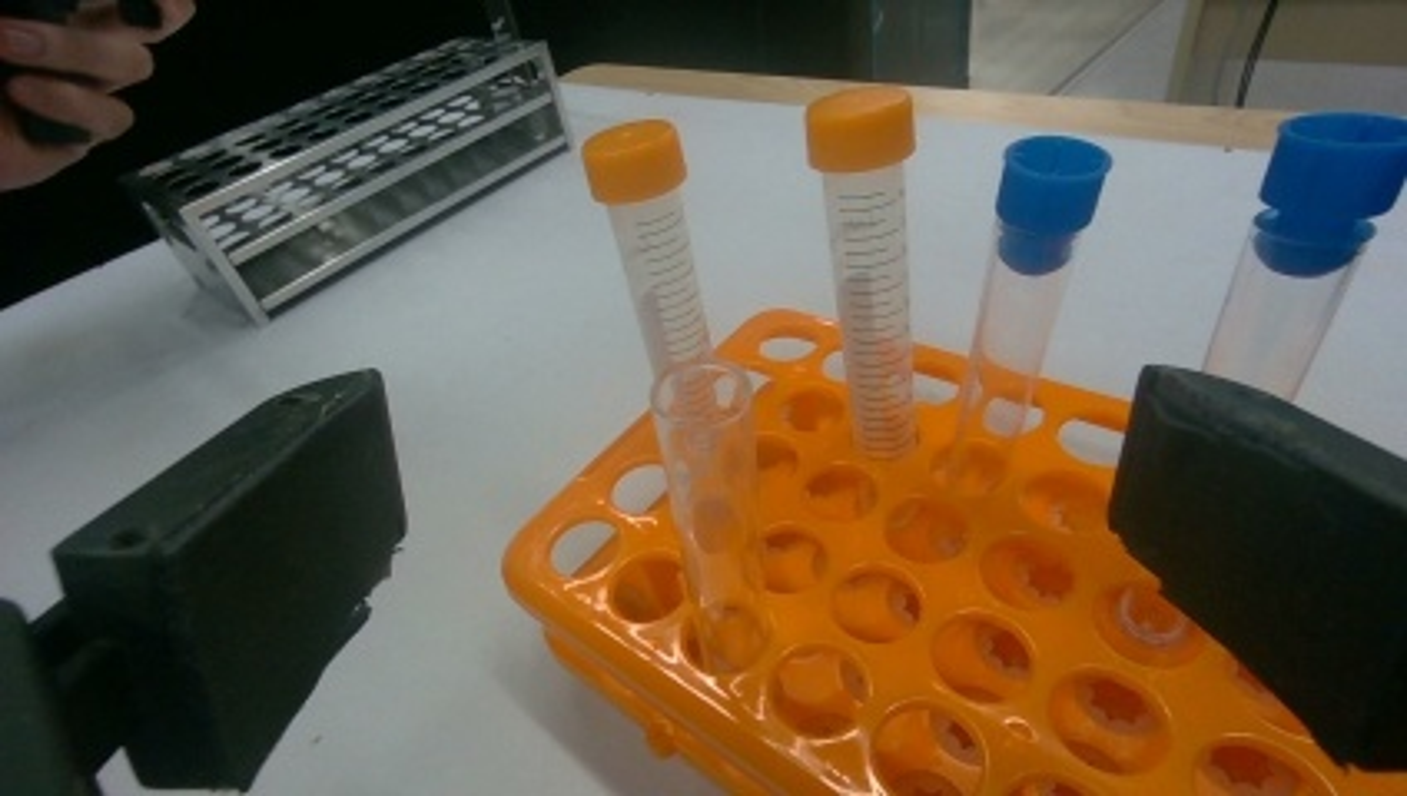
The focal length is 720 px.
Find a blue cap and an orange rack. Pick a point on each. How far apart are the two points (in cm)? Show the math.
Blue cap: at (1056, 167), depth ≈ 12.2 cm
Orange rack: at (983, 664), depth ≈ 14.0 cm
Offset across the image ≈ 9.1 cm
Depth offset = 14.0 - 12.2 = 1.8 cm
Total distance = √(offset across the image² + depth offset²) = √(9.1² + 1.8²) = 9.3 cm
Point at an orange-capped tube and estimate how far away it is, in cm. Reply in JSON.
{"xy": [861, 117], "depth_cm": 13.5}
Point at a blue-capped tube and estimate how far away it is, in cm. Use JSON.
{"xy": [1335, 170], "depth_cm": 9.8}
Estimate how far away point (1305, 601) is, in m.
0.064
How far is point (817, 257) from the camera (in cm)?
34.9
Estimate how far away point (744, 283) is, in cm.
34.4
